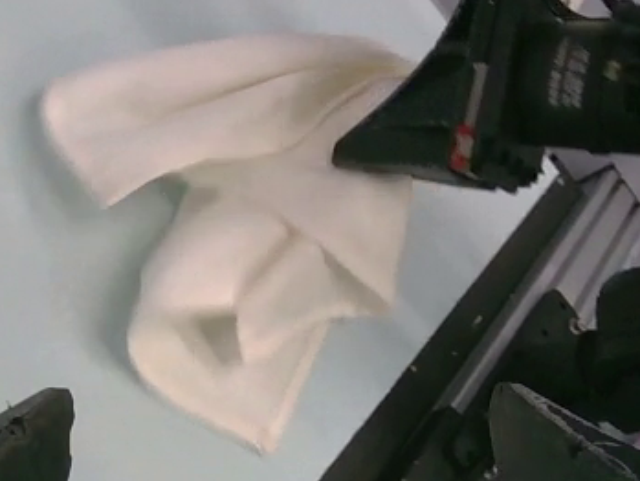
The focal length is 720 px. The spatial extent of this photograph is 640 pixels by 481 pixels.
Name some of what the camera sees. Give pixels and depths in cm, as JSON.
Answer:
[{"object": "napkin", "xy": [279, 221], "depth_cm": 37.6}]

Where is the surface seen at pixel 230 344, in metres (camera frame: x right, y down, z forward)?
(-0.048, 0.056, 0.378)

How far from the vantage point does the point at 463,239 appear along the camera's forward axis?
0.57 metres

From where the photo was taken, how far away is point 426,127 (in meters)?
0.37

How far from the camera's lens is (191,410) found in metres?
0.37

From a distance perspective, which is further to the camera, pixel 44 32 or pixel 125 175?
pixel 44 32

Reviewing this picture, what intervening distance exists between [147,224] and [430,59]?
175mm

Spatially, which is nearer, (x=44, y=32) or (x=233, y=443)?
(x=233, y=443)

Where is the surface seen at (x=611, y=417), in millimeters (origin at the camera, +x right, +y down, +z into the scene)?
(181, 110, 443)

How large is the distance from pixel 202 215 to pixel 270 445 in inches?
5.21

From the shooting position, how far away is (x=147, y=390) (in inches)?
14.34

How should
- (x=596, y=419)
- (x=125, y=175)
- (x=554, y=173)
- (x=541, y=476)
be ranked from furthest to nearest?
(x=554, y=173)
(x=596, y=419)
(x=125, y=175)
(x=541, y=476)

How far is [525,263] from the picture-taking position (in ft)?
1.99

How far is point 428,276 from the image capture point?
527 millimetres

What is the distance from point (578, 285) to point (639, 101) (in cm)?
34.7

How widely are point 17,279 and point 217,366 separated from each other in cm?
11.3

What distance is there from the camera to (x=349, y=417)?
432mm

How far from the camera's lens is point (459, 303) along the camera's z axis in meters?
0.54
